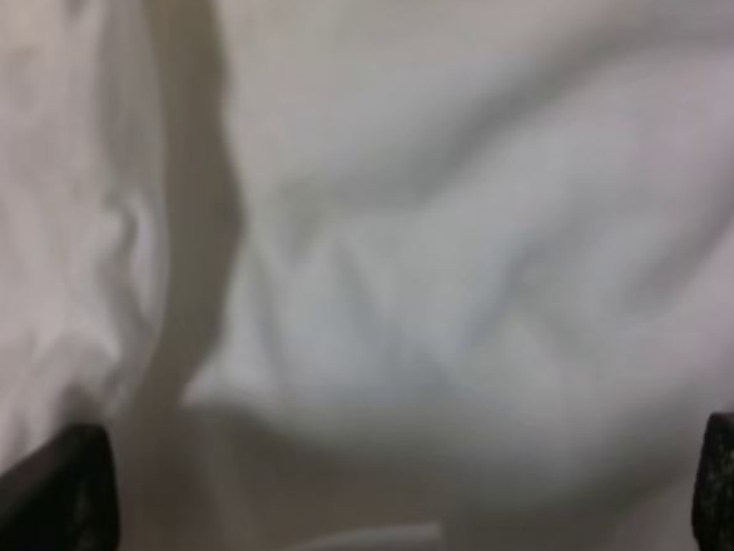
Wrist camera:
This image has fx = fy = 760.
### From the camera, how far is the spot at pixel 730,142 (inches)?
5.7

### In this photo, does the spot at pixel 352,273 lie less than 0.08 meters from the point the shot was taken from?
no

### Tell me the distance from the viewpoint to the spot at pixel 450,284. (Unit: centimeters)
15.4

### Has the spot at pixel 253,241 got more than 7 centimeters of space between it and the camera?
yes

